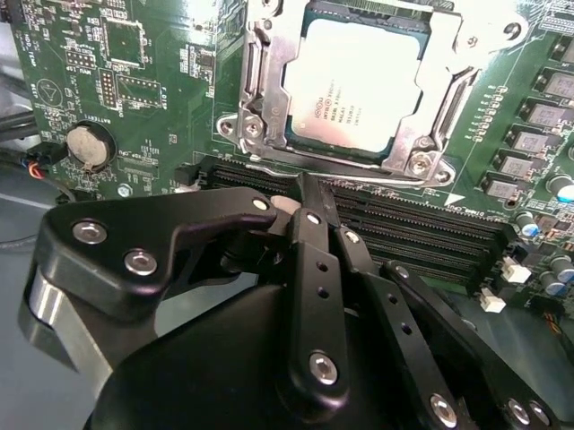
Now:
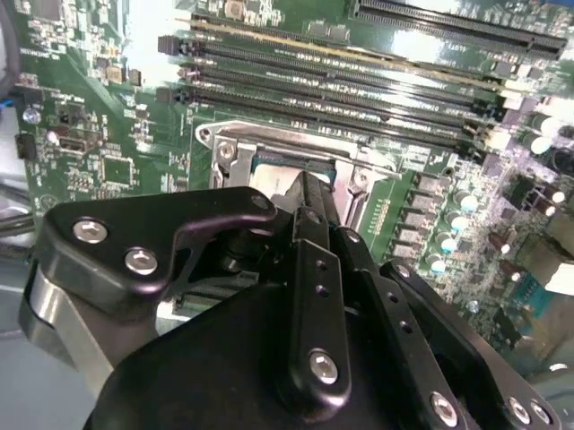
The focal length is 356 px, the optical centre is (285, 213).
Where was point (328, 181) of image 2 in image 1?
[417, 49]
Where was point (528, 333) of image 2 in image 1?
out of view
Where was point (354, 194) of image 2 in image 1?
[454, 75]
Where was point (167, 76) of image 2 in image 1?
out of view
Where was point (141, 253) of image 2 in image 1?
on the gripper
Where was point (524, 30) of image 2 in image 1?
out of view
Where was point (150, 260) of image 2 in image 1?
on the gripper
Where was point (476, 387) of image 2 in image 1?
on the gripper
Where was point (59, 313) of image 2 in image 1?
on the gripper
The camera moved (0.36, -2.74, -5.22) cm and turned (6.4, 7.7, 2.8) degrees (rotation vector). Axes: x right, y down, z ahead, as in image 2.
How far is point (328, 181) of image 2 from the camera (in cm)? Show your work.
Same point in image 1: (417, 49)
Lens distortion: small
With the camera's turn undone = (417, 49) rotated by (-6.4, -7.7, -2.8) degrees = (354, 95)
Parallax in y = 95 − 181 = -86 px
Pixels from centre = 95 − 213 = -118 px
Depth = (focal length × move down − pixels from centre × move ahead) ÷ parallax = (356 × (-2.74) − (-118) × (-5.22)) ÷ (-86) = (-975.44 − 615.96) ÷ (-86) = -1591.4 ÷ (-86) = 18.5 cm
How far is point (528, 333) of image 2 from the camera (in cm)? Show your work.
Same point in image 1: out of view, so can't triangulate
Depth ≈ 20.7 cm
